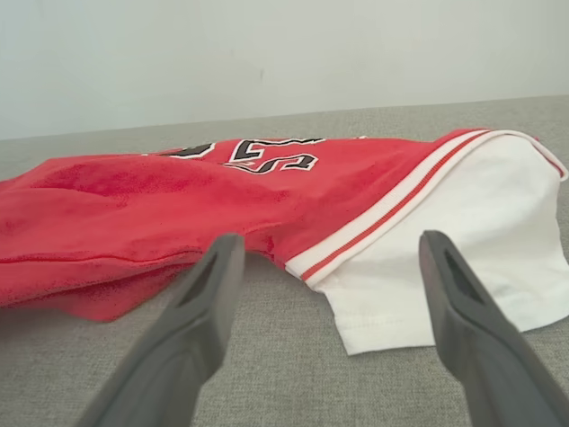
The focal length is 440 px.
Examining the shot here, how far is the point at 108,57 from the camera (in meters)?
0.633

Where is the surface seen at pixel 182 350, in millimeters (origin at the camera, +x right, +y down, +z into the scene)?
(-18, 25, 81)

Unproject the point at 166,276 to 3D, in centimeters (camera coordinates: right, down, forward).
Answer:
(-6.3, 3.4, 24.9)

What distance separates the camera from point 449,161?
0.215 metres

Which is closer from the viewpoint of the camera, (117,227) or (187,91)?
(117,227)

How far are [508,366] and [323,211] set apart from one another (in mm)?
160

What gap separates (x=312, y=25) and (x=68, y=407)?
0.503 m

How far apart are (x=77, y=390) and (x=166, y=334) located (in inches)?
6.15

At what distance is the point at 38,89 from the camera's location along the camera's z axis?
26.58 inches

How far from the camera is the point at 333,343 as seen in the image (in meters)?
0.200

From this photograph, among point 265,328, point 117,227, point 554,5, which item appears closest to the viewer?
point 265,328

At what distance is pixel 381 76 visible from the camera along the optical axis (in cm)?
58.1

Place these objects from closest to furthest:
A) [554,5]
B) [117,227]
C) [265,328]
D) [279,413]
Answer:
[279,413] → [265,328] → [117,227] → [554,5]

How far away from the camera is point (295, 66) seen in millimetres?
596

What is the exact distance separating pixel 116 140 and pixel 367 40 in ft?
1.068

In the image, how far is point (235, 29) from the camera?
58.5 cm

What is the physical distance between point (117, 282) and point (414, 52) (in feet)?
1.550

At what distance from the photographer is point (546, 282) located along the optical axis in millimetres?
197

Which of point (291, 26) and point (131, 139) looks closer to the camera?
point (131, 139)

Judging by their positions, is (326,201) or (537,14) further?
(537,14)

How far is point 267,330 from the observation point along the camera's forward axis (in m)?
0.213

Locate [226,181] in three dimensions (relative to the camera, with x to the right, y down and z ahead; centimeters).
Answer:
(-3.2, -1.8, 25.5)

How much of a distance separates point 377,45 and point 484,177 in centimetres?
40.3
